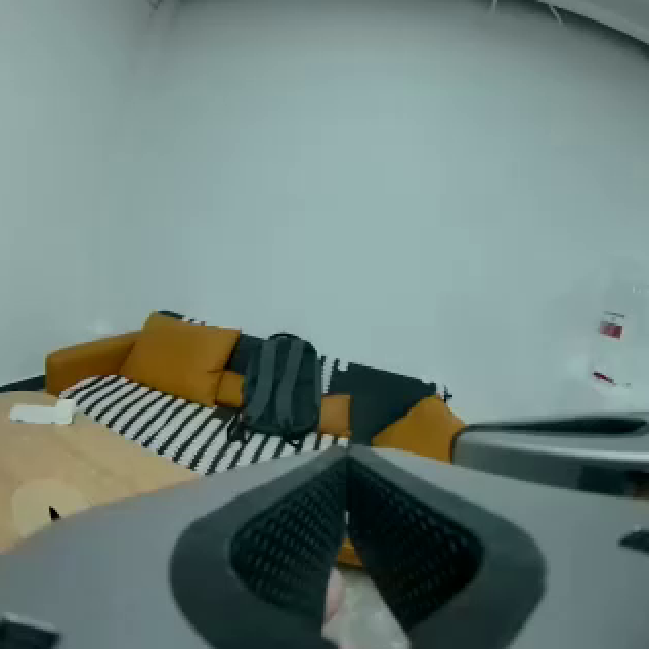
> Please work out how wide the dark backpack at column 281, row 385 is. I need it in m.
0.318 meters
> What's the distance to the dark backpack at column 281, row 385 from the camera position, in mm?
The camera is 1237 millimeters from the dark backpack at column 281, row 385.
